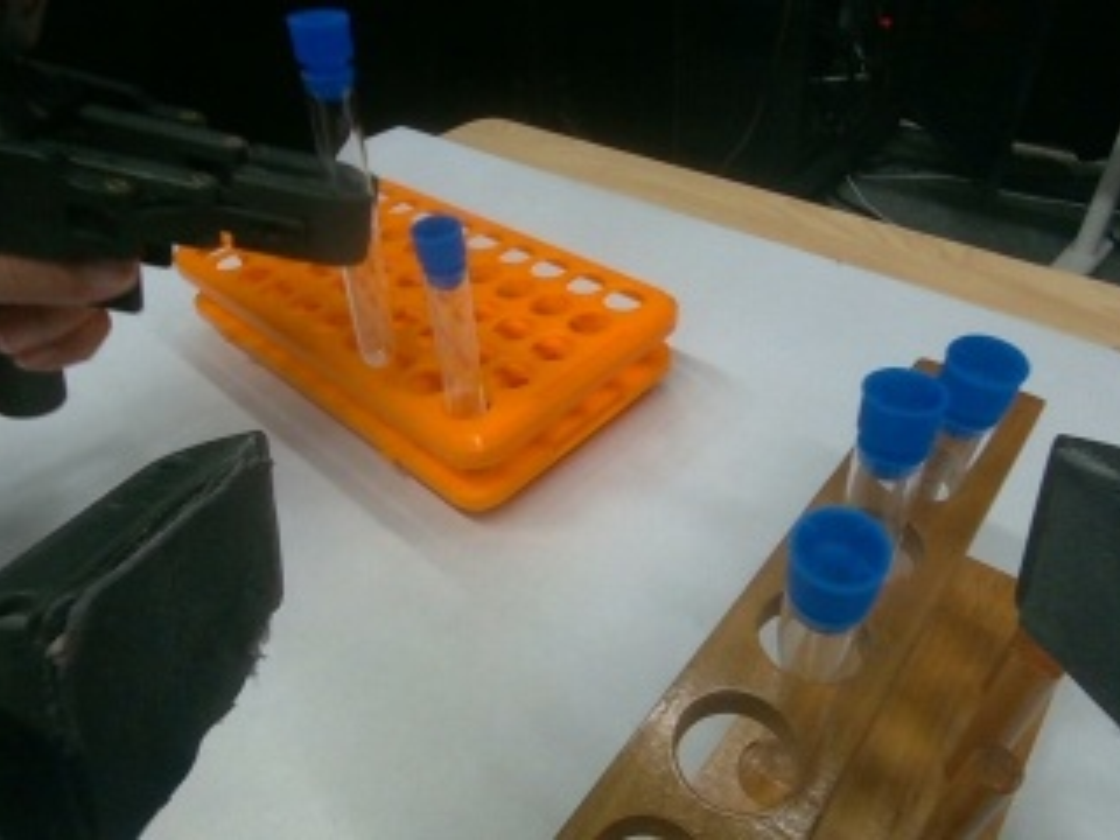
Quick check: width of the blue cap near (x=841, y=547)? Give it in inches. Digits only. 0.6
